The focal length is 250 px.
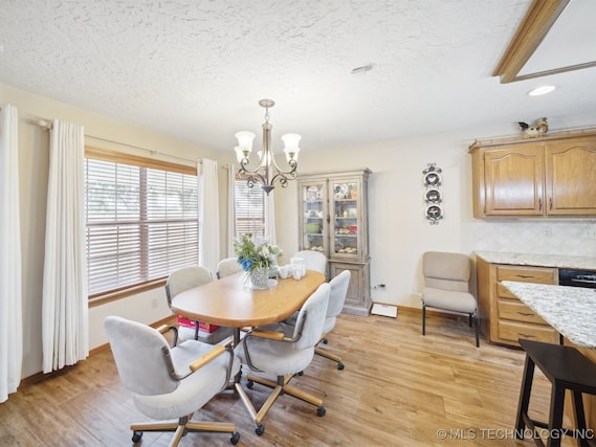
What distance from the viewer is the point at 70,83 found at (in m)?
1.93

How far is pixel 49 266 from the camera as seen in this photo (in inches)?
81.4

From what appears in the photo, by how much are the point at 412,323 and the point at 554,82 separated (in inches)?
110

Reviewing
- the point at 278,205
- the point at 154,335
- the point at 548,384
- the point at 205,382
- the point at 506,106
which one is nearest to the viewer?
the point at 154,335

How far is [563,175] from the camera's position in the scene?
8.53 feet

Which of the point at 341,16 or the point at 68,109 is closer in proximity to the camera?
the point at 341,16

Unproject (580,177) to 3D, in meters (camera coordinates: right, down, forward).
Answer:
(2.86, -0.46, 2.54)

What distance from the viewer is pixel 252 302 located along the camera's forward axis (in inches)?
72.7

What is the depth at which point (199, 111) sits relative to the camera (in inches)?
97.3

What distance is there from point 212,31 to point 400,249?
3.33 m

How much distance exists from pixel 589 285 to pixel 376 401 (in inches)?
87.9

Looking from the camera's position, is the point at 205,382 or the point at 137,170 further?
the point at 137,170

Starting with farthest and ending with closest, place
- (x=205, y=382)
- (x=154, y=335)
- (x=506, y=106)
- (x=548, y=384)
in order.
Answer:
(x=506, y=106) > (x=548, y=384) > (x=205, y=382) > (x=154, y=335)

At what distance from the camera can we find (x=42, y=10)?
125 cm

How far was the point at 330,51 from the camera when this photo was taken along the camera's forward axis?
5.23ft

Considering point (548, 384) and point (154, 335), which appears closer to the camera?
point (154, 335)

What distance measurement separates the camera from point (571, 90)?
220 cm

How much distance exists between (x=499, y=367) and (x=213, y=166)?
4.05 meters

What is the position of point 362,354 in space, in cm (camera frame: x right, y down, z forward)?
(66, 134, 252)

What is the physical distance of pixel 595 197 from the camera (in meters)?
2.51

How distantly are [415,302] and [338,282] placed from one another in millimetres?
2146

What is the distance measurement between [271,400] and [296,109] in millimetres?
2517

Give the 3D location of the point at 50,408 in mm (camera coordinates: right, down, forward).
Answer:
(-1846, 1383, 1791)
